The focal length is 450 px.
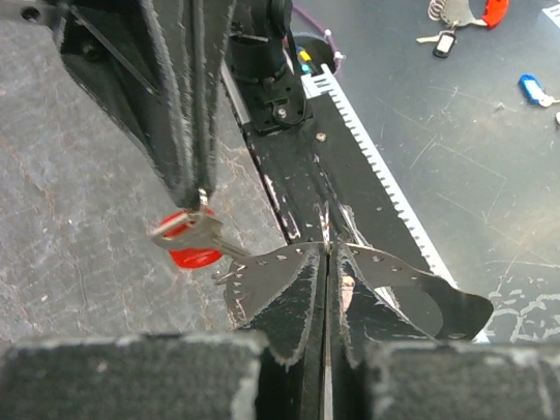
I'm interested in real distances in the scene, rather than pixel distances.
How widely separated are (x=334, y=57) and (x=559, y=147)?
292 mm

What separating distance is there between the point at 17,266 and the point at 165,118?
1.218 feet

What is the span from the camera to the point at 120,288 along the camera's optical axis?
43.5cm

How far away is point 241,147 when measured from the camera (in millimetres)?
508

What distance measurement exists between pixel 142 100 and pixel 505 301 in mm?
366

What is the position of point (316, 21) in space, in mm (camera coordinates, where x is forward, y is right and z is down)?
(602, 50, -258)

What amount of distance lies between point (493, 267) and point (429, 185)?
0.107m

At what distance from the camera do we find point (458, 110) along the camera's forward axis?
20.14 inches

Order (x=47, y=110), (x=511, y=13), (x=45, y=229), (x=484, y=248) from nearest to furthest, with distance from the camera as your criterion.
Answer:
1. (x=484, y=248)
2. (x=45, y=229)
3. (x=47, y=110)
4. (x=511, y=13)

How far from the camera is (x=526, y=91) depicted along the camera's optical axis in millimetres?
516

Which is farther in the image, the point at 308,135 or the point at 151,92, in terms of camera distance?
the point at 308,135

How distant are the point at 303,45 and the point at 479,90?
0.235 m

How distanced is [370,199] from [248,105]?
0.181 metres

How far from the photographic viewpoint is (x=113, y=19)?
16.8cm

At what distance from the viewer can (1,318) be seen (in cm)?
43.0

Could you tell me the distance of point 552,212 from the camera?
43.4 centimetres

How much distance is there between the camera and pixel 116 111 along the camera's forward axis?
17.3 cm

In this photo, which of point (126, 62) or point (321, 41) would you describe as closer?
point (126, 62)

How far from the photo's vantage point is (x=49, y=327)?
42.2 centimetres

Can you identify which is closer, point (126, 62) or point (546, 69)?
point (126, 62)

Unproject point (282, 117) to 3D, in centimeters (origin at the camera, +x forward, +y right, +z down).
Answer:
(51.0, 0.4, -10.5)

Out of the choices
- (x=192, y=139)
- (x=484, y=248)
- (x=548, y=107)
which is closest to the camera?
(x=192, y=139)

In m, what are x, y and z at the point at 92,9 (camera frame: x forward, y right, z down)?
(0.166, -0.066, -0.072)
